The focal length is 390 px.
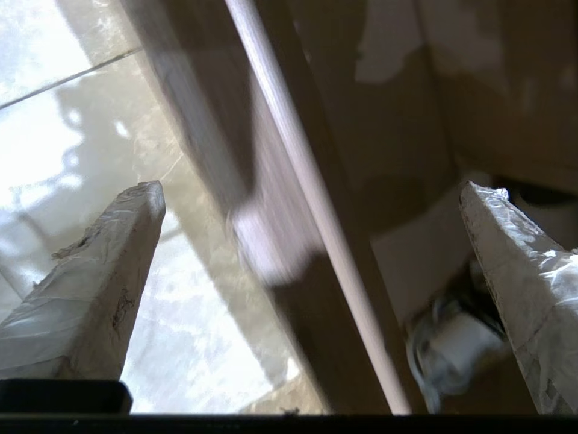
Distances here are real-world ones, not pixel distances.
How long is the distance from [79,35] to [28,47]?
0.06 metres

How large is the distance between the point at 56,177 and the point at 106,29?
0.619 ft

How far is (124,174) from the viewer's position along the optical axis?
1.643ft

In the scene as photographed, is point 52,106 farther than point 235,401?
No

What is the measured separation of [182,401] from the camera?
603mm

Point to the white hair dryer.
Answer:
[459,352]

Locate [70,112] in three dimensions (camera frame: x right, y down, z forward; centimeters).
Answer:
(-26.5, -12.6, 46.2)

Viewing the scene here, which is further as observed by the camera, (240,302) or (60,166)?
(240,302)

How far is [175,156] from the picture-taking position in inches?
20.35

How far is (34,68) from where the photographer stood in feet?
1.44

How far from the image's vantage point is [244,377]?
631 millimetres

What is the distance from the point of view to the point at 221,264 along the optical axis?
0.58 meters

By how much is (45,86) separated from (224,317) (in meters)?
0.39

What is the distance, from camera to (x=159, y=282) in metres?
0.55

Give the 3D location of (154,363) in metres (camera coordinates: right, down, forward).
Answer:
(-0.203, 0.220, 0.576)

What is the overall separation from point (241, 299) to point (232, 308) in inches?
0.77

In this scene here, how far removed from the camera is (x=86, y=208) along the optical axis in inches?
19.55

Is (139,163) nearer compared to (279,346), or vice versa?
(139,163)
